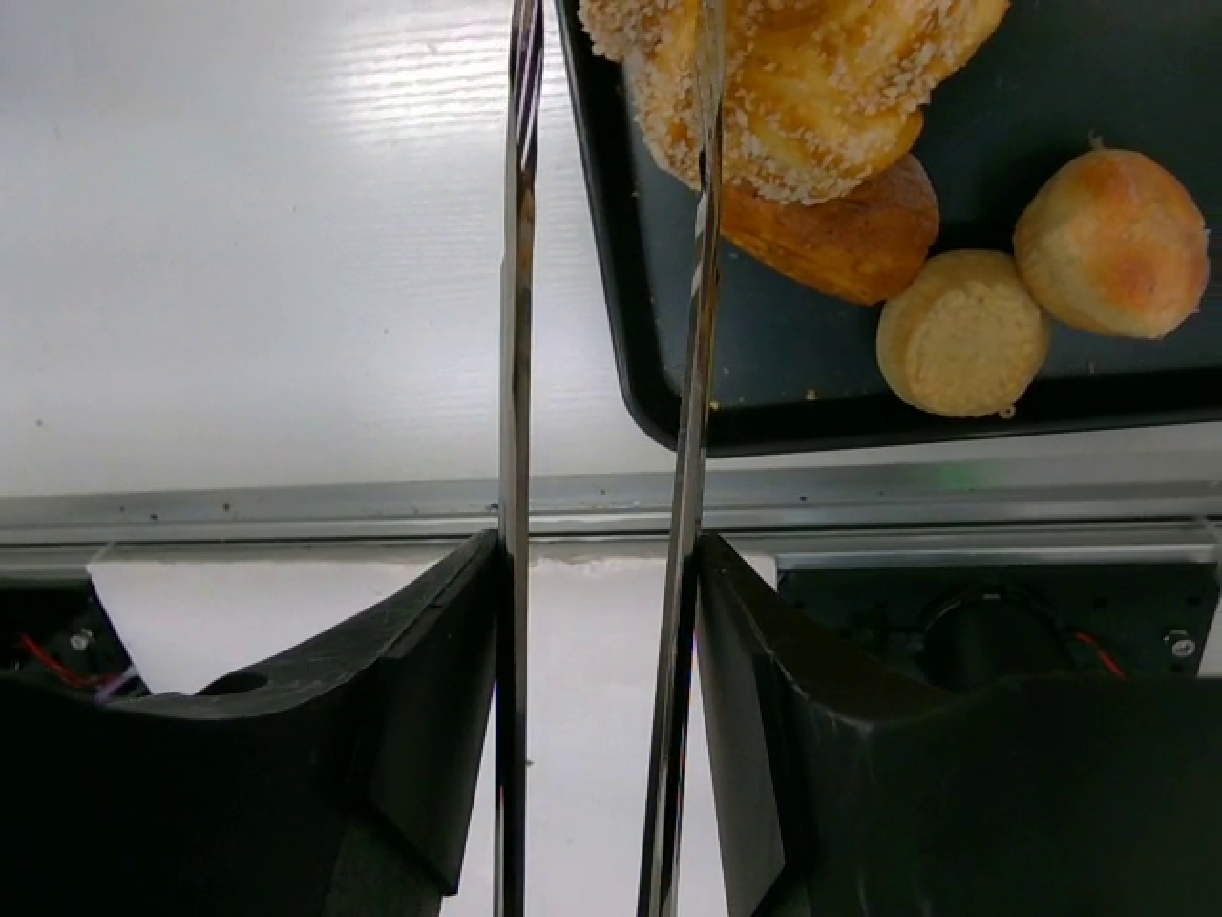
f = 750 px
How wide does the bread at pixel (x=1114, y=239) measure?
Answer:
0.065 metres.
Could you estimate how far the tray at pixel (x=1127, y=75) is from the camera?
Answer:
0.267 metres.
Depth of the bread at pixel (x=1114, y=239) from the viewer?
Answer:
0.245 metres.
